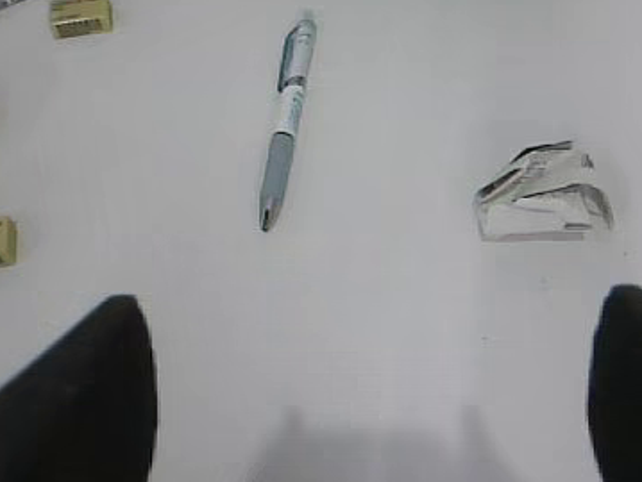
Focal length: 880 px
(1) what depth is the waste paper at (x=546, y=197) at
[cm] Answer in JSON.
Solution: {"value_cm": 39.6}
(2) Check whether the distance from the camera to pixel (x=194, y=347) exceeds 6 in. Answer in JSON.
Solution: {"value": true}
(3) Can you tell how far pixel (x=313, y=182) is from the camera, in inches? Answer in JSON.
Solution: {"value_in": 16.4}
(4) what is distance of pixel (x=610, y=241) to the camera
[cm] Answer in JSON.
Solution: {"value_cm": 38.5}
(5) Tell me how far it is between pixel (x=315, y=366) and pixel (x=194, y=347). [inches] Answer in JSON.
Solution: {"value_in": 2.1}
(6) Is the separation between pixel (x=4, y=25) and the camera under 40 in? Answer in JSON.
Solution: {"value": true}
